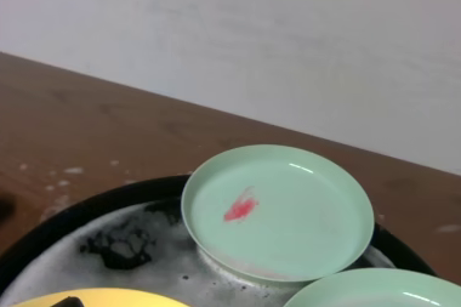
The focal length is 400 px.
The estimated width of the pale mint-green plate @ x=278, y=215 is 18.9 cm.
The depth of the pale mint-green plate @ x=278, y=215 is 40.7 cm.
